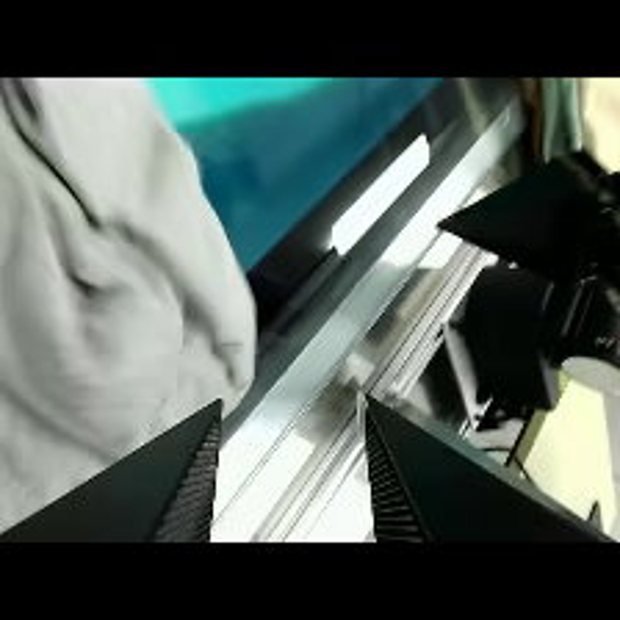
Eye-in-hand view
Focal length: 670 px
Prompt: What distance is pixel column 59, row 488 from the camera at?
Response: around 36.8 centimeters

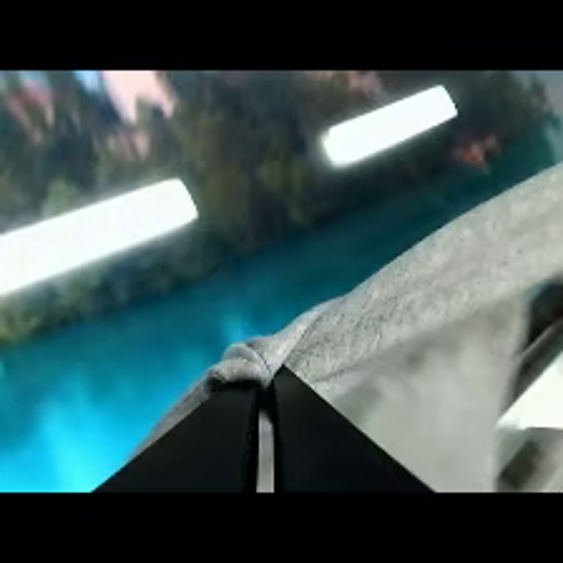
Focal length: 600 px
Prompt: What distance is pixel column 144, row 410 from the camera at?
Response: around 47.1 centimeters

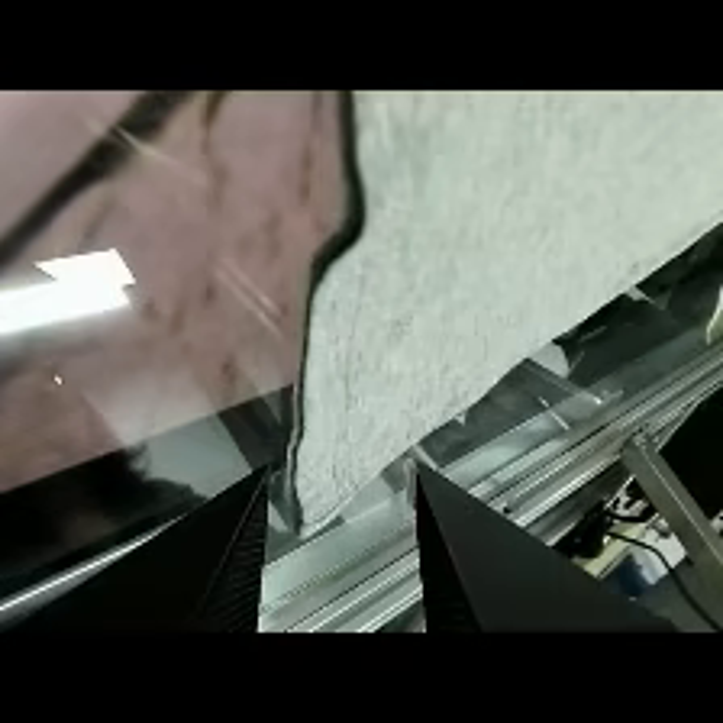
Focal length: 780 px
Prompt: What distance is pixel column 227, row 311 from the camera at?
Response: around 23.6 centimeters

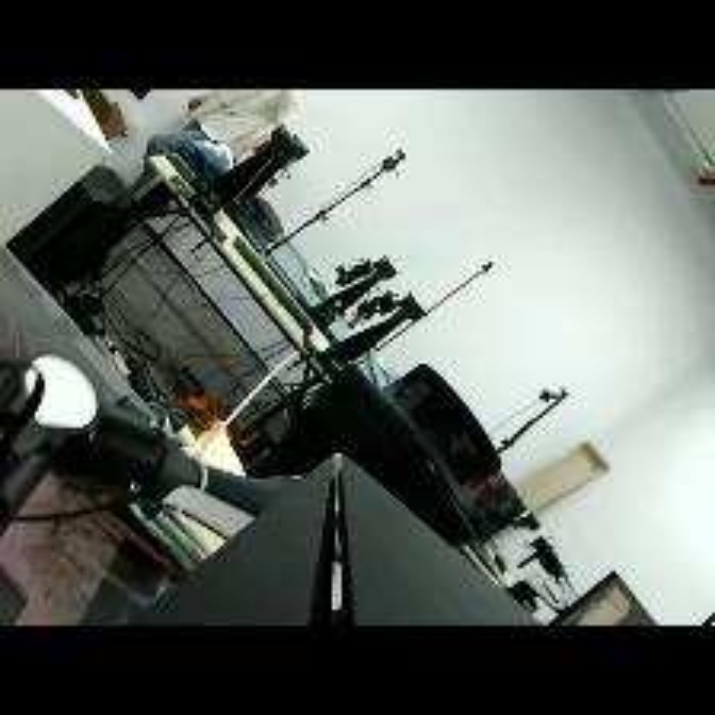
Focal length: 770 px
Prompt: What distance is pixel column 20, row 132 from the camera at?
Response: around 228.1 centimeters

